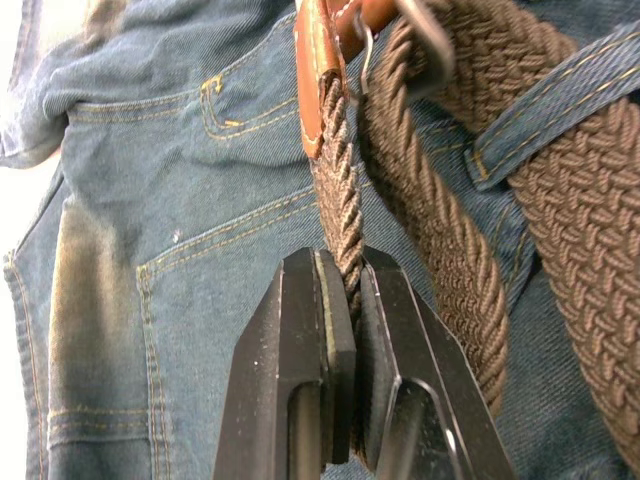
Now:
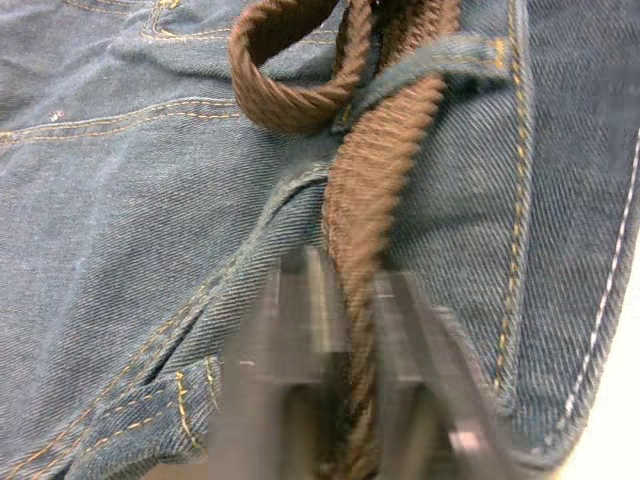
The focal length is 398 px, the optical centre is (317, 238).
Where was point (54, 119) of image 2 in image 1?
[176, 240]
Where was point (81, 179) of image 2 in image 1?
[238, 291]
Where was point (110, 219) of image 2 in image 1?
hidden
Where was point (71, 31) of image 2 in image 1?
[135, 148]
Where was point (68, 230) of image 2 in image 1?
hidden
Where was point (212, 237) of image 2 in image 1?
hidden
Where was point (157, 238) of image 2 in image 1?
hidden
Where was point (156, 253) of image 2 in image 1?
hidden
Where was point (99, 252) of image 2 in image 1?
hidden
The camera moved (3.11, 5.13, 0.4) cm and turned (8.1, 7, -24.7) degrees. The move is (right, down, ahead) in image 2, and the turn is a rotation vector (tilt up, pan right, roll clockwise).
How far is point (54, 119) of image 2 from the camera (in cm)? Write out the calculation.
In image 1: (176, 240)
Lens distortion: small
Corrected for the turn = (176, 240) rotated by (-8.1, -7, 24.7) degrees = (121, 223)
Parallax in y = 223 - 119 = 104 px
Pixels from centre = 223 - 238 = -15 px
Depth = (focal length * move down - pixels from centre * move ahead) / parallax = (398 * 5.13 - (-15) * 0.4) / 104 = (2041.74 - (-6)) / 104 = 2047.74 / 104 = 19.7 cm
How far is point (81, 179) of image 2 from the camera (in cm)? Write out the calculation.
In image 1: (238, 291)
Lens distortion: small
Corrected for the turn = (238, 291) rotated by (-8.1, -7, 24.7) degrees = (156, 300)
Parallax in y = 300 - 179 = 121 px
Pixels from centre = 300 - 238 = 62 px
Depth = (focal length * move down - pixels from centre * move ahead) / parallax = (398 * 5.13 - 62 * 0.4) / 121 = (2041.74 - 24.8) / 121 = 2016.94 / 121 = 16.7 cm
